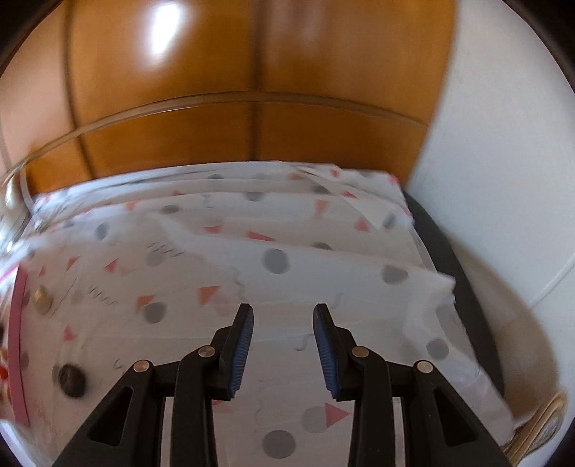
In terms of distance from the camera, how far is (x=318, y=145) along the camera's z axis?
0.404m

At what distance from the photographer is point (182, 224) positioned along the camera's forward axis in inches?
11.73

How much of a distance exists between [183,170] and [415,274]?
17.02 inches

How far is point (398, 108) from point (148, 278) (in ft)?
1.769

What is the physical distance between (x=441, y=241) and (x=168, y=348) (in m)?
0.490

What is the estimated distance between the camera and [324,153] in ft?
1.375

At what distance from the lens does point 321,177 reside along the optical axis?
39.3 cm

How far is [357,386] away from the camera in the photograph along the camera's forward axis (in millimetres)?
62

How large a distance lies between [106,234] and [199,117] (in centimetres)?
26.6

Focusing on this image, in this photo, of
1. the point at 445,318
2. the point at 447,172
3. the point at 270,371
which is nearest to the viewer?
the point at 270,371

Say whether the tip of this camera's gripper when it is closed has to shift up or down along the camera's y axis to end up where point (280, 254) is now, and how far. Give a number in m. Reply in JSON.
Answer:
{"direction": "up", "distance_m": 0.032}

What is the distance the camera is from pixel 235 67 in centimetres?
26.9

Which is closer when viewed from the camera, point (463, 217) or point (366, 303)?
point (366, 303)

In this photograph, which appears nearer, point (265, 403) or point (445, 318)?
point (265, 403)

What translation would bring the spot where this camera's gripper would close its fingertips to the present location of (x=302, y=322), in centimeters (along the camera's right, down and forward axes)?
(2.1, 4.4, 11.0)

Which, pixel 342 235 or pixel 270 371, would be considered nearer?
pixel 270 371

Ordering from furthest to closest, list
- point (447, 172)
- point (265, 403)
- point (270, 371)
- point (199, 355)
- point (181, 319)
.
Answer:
point (447, 172)
point (181, 319)
point (270, 371)
point (265, 403)
point (199, 355)

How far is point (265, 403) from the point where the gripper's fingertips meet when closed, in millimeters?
125

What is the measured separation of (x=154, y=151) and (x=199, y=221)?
0.695 feet

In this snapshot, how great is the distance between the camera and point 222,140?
37.2 cm

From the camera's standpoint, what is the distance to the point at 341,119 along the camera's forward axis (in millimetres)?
362

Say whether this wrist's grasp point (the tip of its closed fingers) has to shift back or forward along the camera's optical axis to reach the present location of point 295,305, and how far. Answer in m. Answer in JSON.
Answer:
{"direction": "forward", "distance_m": 0.123}

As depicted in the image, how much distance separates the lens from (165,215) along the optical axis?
1.009ft

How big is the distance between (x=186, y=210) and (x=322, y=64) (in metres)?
0.342

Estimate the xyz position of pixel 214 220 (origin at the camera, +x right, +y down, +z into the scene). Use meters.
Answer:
(-0.101, -0.045, 0.316)

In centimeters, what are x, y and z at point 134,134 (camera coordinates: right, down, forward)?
(-29.1, -22.9, 31.8)

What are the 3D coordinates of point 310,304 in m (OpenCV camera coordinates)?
(0.033, 0.064, 0.253)
